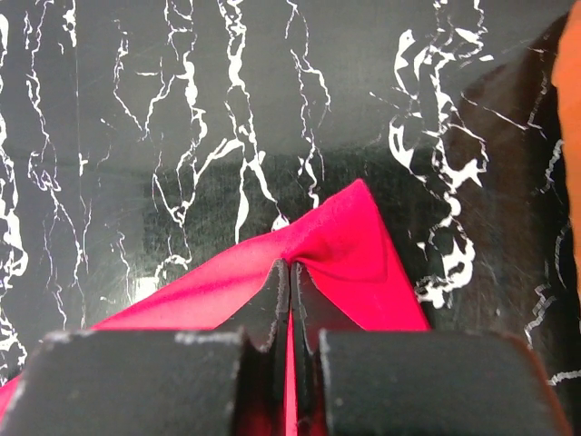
the spot at pixel <405, 318> or the spot at pixel <530, 381> in front: spot at pixel <530, 381>
the spot at pixel <133, 41> or the spot at pixel <519, 214> in front: spot at pixel <519, 214>
measured depth of the spot at pixel <282, 135> (cm): 22.3
measured distance the spot at pixel <519, 214> to the spot at pixel <133, 41> (cm): 27.1
the spot at pixel <389, 193> depth value (cm): 20.8
the spot at pixel <520, 78> camera distance (cm): 19.0
the spot at pixel <530, 381> / the spot at pixel <389, 193> distance (cm): 18.3
